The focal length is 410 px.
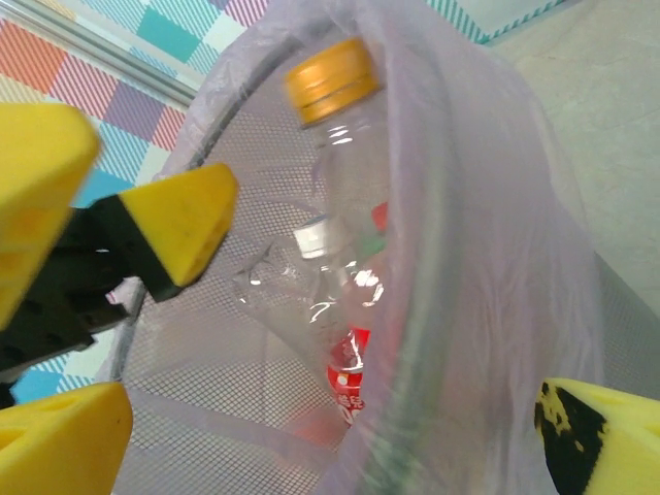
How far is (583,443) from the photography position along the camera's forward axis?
0.252 ft

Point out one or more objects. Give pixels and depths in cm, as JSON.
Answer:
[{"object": "pale cap", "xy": [312, 238], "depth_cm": 28.7}]

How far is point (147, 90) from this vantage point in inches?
30.40

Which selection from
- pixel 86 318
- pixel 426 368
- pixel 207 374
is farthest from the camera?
pixel 207 374

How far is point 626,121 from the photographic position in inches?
13.15

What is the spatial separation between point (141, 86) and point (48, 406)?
0.821 meters

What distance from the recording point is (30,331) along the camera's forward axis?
14.0 centimetres

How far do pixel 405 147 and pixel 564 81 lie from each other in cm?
40.5

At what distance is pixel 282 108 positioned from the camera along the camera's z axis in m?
0.239

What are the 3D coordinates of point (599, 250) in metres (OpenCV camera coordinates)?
(0.217, 0.001, 0.317)

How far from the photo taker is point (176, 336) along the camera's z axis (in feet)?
0.904

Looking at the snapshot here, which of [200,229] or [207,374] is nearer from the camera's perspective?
[200,229]

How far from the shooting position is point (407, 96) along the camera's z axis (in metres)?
0.087

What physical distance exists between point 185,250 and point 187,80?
0.685m

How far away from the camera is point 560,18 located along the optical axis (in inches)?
16.59

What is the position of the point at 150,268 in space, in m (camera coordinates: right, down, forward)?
(-0.089, 0.010, 0.206)

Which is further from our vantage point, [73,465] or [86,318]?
[86,318]

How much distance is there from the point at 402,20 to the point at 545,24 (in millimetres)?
434
